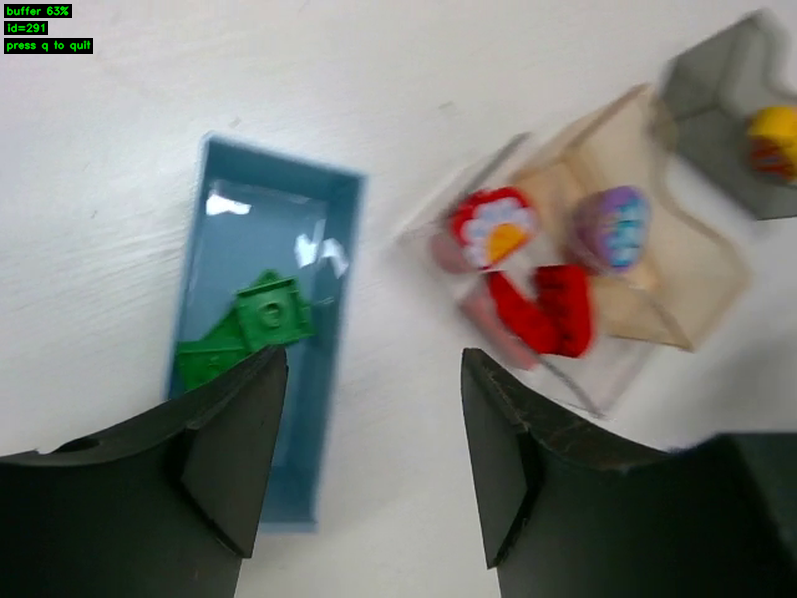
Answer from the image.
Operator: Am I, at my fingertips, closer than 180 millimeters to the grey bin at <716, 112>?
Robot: nope
